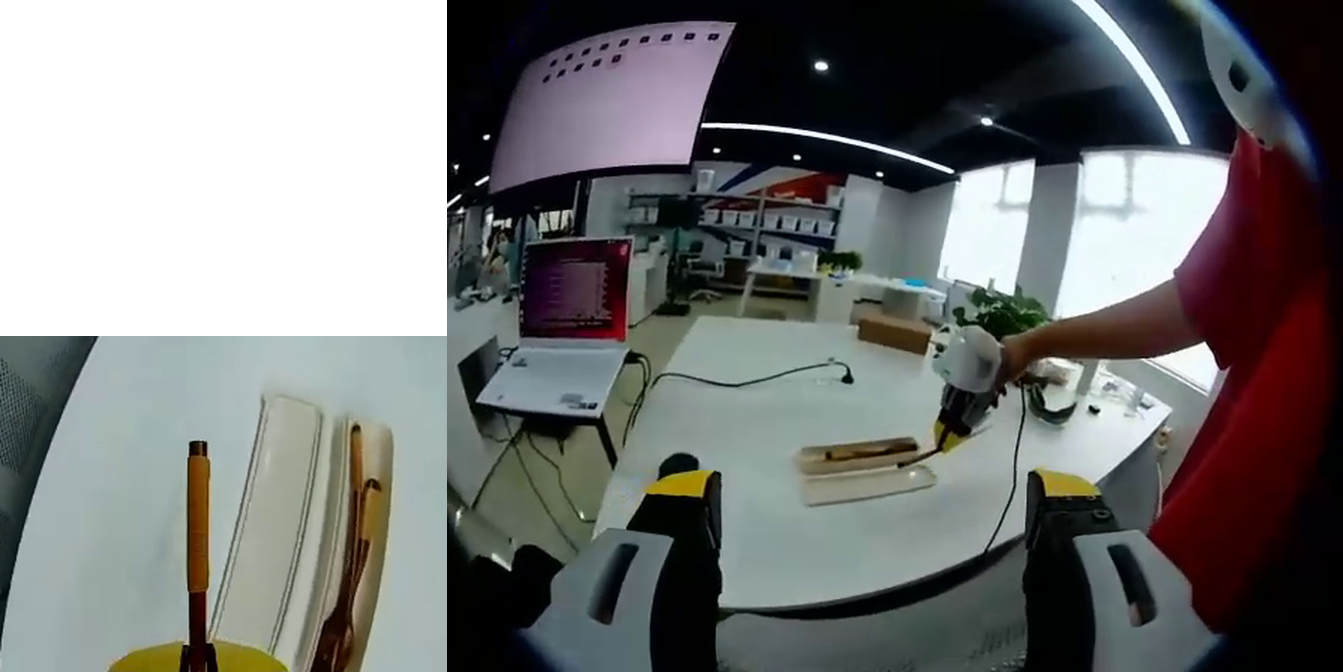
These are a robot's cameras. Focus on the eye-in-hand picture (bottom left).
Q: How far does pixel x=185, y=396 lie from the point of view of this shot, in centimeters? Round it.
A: About 26 cm from the camera.
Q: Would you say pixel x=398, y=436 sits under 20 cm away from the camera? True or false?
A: false
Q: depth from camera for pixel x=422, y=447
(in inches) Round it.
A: Around 11 in.
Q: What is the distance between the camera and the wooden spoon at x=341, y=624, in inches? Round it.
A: Roughly 9 in from the viewpoint.
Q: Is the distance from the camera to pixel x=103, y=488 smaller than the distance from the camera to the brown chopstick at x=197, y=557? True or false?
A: false
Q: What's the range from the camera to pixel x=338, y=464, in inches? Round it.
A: Maybe 11 in.
